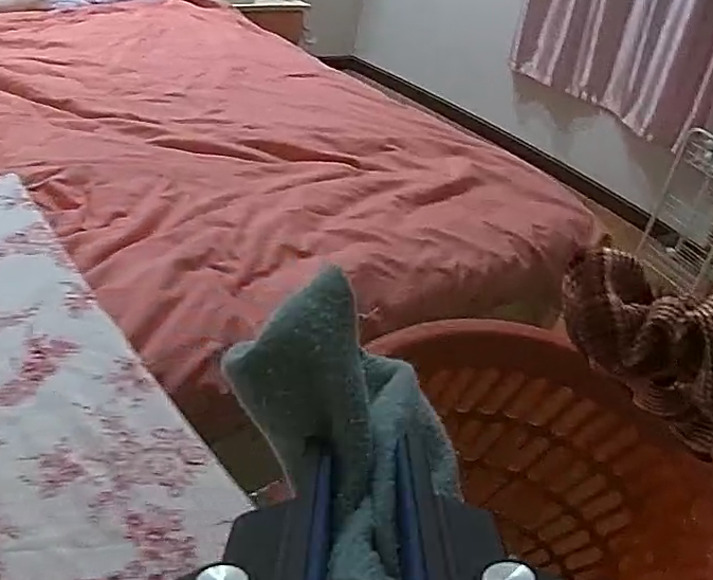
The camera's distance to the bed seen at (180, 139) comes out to 45.4 inches.
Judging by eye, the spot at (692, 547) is 13.2 inches from the camera.
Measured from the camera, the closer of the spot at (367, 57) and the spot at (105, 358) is the spot at (105, 358).
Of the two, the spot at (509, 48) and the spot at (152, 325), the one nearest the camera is the spot at (152, 325).
